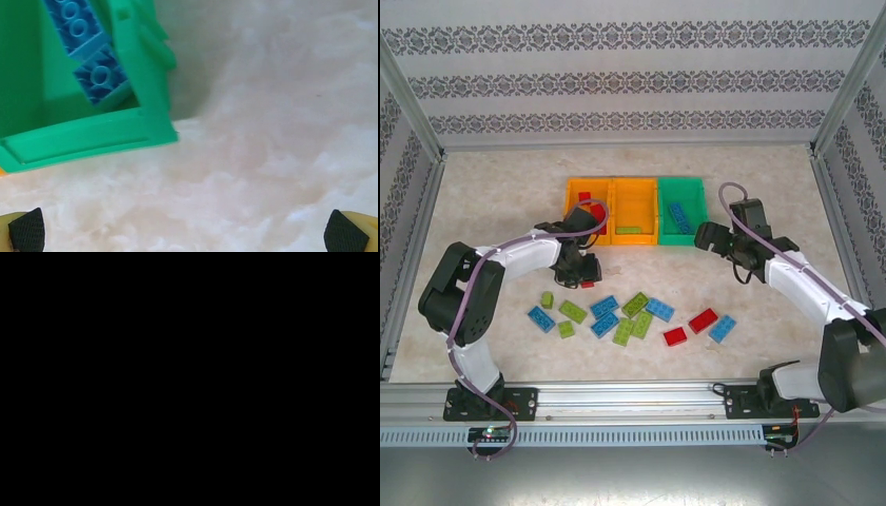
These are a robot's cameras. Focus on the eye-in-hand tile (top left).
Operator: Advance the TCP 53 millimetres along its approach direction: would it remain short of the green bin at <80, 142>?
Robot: Yes.
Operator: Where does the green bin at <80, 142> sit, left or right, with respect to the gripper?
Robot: left
